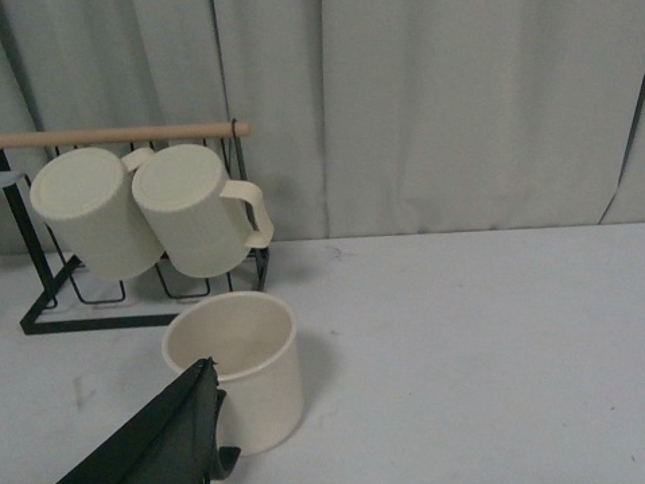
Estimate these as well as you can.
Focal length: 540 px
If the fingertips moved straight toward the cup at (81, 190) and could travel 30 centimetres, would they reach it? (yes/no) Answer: no
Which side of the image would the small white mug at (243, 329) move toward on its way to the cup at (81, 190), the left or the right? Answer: left
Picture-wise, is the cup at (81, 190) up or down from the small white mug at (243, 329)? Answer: up
